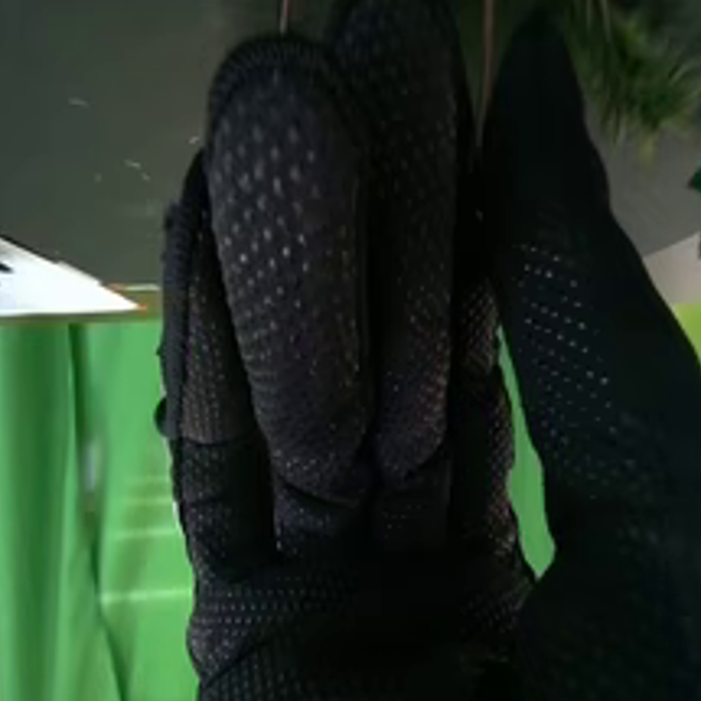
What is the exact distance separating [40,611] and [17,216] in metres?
1.340

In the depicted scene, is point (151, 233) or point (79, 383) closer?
point (151, 233)

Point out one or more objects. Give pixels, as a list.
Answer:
- thin brown stem (487, 47)
- black glove (301, 301)

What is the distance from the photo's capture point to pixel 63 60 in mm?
111

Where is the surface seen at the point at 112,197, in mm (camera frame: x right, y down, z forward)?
(-111, -40, 174)

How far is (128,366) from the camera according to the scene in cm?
119.9

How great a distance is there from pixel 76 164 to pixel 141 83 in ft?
0.177

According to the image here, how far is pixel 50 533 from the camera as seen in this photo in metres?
1.172

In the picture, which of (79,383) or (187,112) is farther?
(79,383)

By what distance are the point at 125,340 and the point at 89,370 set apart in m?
0.132

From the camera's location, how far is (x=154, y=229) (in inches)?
7.99

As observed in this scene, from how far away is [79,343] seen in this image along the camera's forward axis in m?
1.203

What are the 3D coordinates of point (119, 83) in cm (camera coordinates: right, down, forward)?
(-7.4, -4.8, 11.9)

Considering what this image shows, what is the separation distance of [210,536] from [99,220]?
0.154 meters

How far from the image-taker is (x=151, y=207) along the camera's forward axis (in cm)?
18.2

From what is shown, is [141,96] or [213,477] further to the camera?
[141,96]

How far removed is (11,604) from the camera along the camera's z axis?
109.5 cm

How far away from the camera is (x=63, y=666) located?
1.207m
